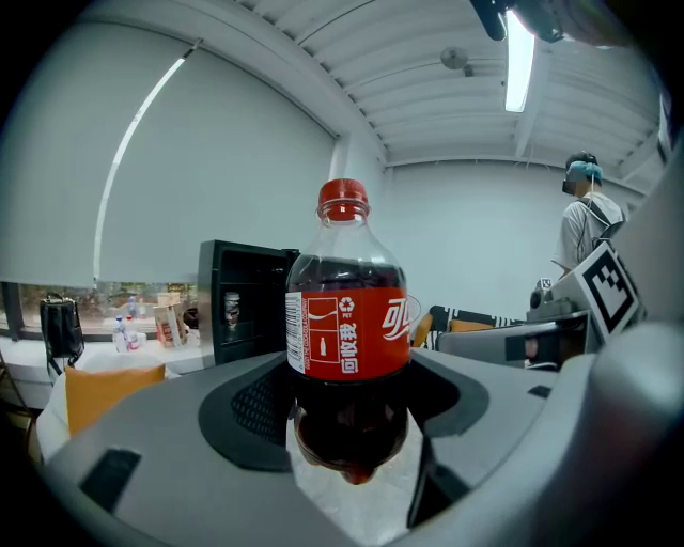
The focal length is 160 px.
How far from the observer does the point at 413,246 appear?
2.164 m

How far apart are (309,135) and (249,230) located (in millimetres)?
1206

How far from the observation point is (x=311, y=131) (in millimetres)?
1381

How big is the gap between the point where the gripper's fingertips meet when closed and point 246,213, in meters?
1.301

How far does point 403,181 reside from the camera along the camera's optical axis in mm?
2251

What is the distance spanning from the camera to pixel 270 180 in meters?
1.163

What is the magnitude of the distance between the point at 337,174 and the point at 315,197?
15.40 inches

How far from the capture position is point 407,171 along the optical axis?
2213 mm

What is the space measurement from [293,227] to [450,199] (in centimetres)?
210.2

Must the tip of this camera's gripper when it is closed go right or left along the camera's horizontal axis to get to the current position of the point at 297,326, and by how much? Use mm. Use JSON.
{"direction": "left", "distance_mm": 34}

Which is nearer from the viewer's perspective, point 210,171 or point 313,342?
point 313,342

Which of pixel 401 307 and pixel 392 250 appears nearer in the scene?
pixel 401 307

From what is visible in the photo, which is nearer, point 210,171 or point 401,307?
point 401,307

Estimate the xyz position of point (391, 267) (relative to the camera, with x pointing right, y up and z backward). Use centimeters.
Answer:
(2.8, 0.3, -9.0)

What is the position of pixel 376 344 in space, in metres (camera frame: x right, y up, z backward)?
(0.016, -0.035, -0.074)

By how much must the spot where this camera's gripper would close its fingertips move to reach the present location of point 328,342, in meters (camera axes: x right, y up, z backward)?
(-0.015, 0.019, 0.034)

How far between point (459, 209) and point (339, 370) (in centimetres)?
254.1

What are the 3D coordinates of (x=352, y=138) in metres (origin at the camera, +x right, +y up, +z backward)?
(0.107, 1.649, -1.630)

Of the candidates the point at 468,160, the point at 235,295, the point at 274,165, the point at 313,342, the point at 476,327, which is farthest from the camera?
the point at 468,160

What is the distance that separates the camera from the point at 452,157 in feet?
5.794

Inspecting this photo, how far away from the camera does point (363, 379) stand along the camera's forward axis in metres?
0.070

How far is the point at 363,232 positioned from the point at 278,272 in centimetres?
78.0

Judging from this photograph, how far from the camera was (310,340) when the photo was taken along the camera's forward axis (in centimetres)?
8.1

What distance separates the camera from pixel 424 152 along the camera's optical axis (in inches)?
77.40

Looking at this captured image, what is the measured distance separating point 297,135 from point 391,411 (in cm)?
191.7

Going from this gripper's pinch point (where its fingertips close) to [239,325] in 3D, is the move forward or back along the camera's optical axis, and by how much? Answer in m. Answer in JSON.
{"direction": "forward", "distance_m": 0.759}

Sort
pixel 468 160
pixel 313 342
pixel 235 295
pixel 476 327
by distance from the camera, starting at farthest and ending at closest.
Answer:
1. pixel 468 160
2. pixel 476 327
3. pixel 235 295
4. pixel 313 342
